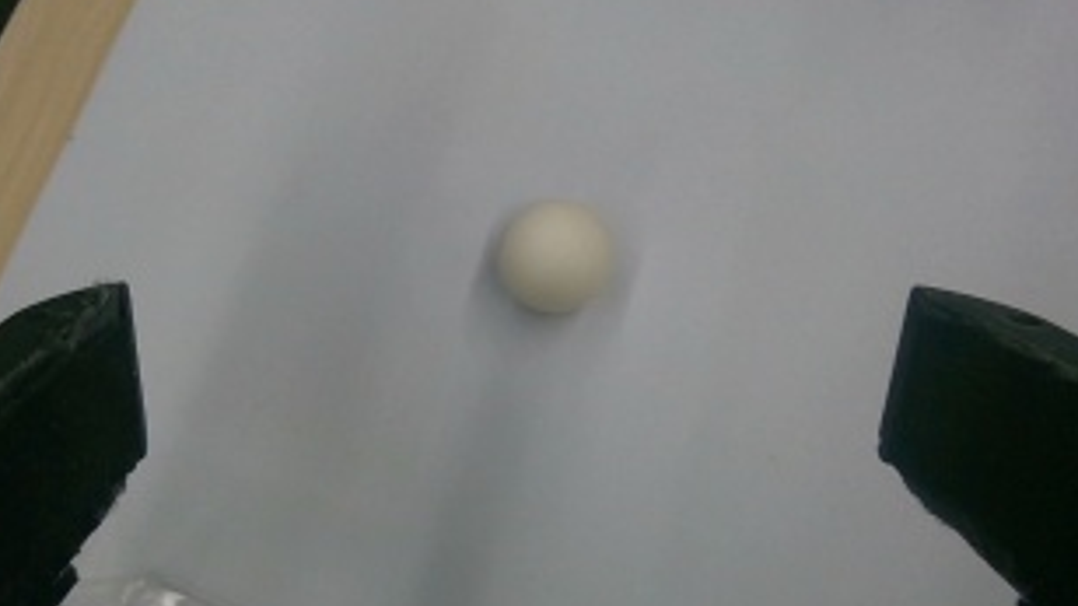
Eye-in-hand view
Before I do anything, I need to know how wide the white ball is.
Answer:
roughly 3.8 cm
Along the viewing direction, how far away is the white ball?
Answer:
About 25.6 cm.
